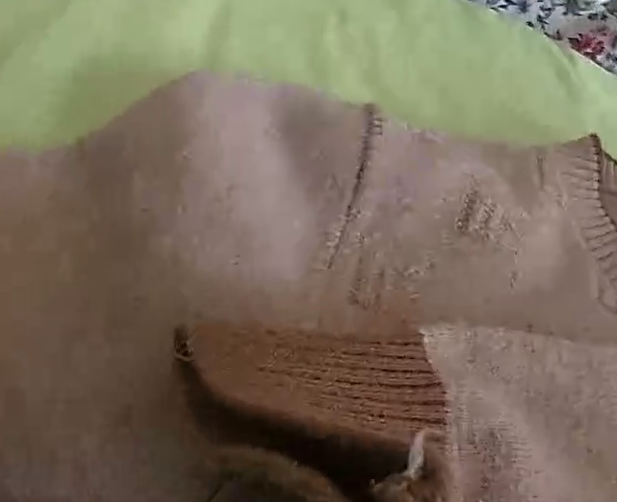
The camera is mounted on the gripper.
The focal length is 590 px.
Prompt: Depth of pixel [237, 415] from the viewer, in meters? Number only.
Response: 0.118

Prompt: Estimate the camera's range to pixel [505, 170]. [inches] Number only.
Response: 8.7

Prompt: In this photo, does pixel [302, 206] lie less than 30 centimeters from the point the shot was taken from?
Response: Yes

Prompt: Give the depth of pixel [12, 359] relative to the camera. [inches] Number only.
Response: 5.2

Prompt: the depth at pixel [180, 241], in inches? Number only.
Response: 6.1

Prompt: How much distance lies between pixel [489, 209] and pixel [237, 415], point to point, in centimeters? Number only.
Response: 12.7

